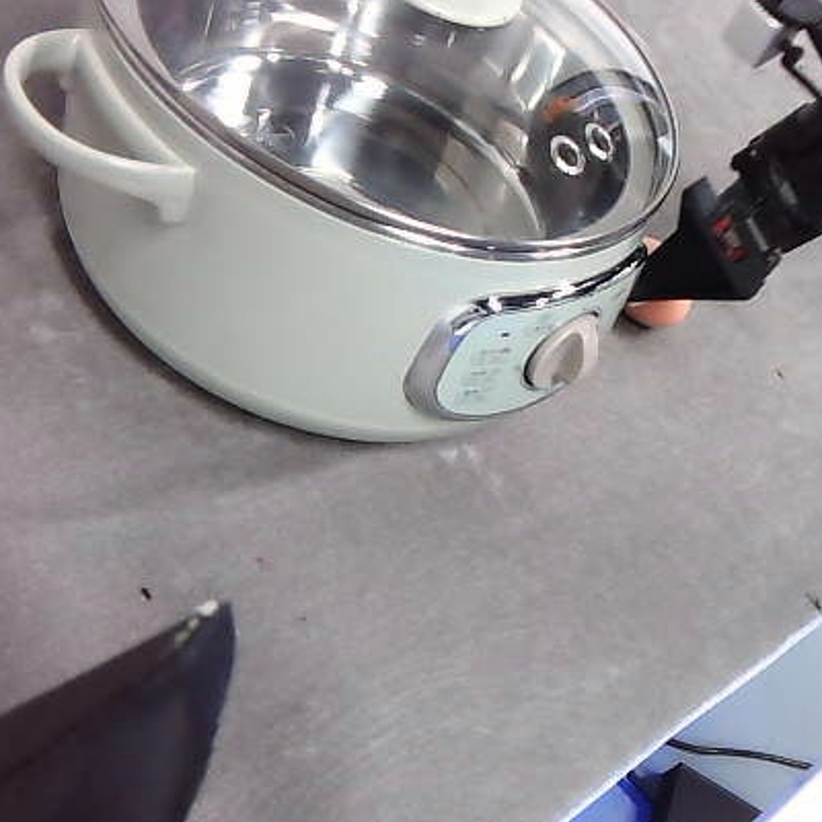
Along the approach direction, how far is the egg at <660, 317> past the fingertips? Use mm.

Around 419 mm to go.

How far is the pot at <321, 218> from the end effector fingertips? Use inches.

8.4 in, roughly.

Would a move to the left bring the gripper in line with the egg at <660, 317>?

no

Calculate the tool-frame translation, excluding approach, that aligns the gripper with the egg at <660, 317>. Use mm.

It's 64 mm to the right and 50 mm down in the gripper's frame.

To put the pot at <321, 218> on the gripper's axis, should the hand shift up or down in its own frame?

In the tool frame, pointing straight at the pot at <321, 218> requires the gripper to move up.

